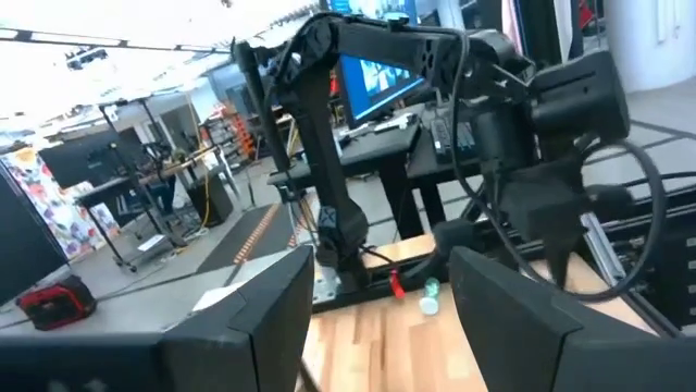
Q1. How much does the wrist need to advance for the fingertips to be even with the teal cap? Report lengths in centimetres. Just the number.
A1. 34.8

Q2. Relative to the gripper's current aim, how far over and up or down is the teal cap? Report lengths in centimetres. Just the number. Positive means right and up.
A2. 10.3, -26.4

